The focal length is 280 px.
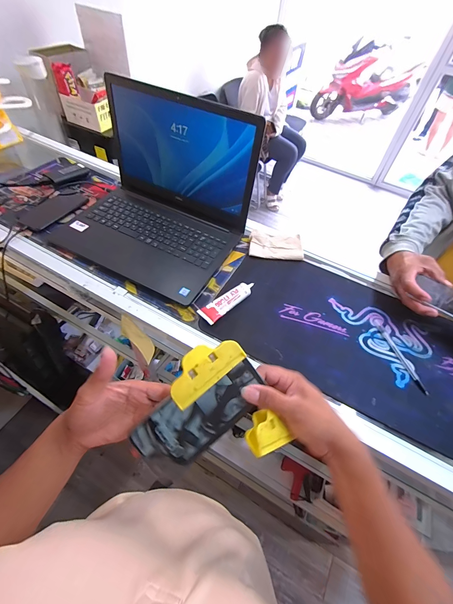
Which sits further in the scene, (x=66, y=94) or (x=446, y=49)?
(x=446, y=49)

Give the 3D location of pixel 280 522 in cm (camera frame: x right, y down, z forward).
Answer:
(22.7, 93.0, 117.7)

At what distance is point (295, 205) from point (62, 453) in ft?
8.417

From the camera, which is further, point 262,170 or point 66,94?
point 262,170

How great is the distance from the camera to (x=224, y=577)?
0.245 meters

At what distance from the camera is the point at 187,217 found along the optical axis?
2.319ft

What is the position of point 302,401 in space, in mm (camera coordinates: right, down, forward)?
(90, 117, 329)

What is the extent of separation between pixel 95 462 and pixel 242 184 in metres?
1.335

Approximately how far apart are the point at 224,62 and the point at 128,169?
1.794 m

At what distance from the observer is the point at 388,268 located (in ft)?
2.097

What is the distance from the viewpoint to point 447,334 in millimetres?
568

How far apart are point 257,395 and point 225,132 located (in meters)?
0.504

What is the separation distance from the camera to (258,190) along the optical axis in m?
2.357

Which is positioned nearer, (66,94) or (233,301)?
(233,301)

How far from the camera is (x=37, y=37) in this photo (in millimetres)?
1039

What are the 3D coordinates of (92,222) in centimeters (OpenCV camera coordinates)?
(-31.8, -18.7, 66.1)

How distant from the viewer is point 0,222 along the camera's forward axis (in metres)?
0.691

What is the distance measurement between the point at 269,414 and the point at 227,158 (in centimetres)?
51.7

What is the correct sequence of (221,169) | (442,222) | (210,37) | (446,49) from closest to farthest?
(221,169) < (442,222) < (210,37) < (446,49)

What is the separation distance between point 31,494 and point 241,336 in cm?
36.6

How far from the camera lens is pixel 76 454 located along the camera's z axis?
352 millimetres

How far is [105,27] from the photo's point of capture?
1010 millimetres

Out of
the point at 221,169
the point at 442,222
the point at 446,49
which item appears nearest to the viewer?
the point at 221,169
